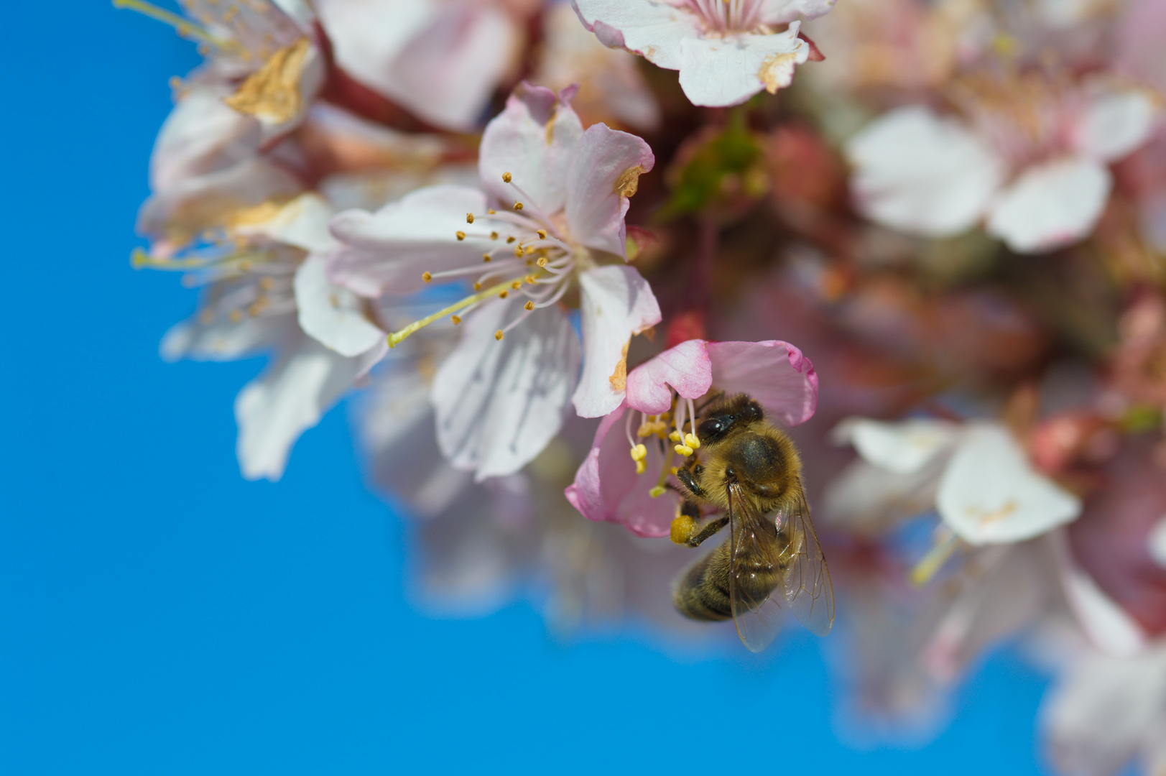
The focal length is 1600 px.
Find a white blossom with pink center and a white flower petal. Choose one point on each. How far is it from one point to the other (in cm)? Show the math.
White blossom with pink center: at (518, 276), depth ≈ 9.6 cm
White flower petal: at (505, 389), depth ≈ 9.4 cm
Difference in the image plane ≈ 0.7 cm
Depth difference = 9.6 - 9.4 = 0.2 cm
Total distance = √(difference in the image plane² + depth difference²) = √(0.7² + 0.2²) = 0.7 cm
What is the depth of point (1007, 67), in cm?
11.7
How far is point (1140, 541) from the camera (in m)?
0.12
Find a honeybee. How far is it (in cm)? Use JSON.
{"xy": [753, 525], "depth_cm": 8.9}
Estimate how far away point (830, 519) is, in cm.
12.1
